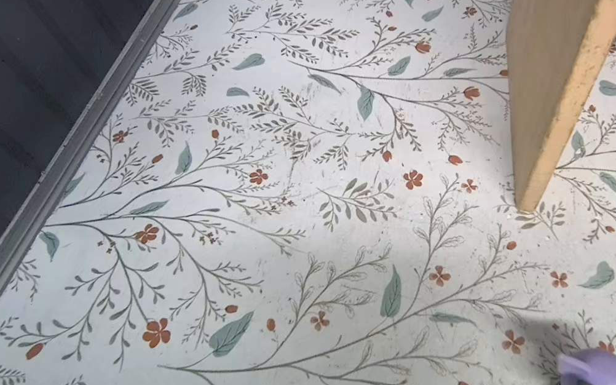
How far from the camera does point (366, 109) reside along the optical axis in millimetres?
373

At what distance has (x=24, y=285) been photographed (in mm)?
353

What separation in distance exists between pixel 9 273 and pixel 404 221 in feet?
0.967

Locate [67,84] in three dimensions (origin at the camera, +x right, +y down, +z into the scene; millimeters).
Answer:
(-241, -106, 497)

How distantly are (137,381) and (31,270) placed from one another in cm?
12.6

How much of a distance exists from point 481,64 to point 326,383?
0.964ft

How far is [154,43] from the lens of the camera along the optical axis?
1.566ft

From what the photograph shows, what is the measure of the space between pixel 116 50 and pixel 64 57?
7.1cm

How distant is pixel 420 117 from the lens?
1.164ft

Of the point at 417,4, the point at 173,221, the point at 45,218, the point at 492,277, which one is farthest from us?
the point at 417,4

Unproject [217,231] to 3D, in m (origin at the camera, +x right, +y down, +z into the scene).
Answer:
(-0.064, 0.028, 0.341)

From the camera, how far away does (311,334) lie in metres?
0.284

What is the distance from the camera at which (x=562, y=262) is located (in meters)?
0.263

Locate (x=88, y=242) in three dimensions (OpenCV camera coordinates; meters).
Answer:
(-0.160, 0.035, 0.361)

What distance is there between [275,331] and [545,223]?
0.678 ft

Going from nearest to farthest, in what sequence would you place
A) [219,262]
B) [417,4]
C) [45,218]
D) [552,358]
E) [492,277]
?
[552,358] → [492,277] → [219,262] → [45,218] → [417,4]

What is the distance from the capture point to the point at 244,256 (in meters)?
0.325

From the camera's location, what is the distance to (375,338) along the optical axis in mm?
271

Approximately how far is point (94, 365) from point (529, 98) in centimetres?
33.8

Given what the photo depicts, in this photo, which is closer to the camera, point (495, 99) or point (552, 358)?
point (552, 358)

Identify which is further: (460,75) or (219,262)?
(460,75)

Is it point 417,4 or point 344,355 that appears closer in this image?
point 344,355

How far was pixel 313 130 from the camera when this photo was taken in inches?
14.71
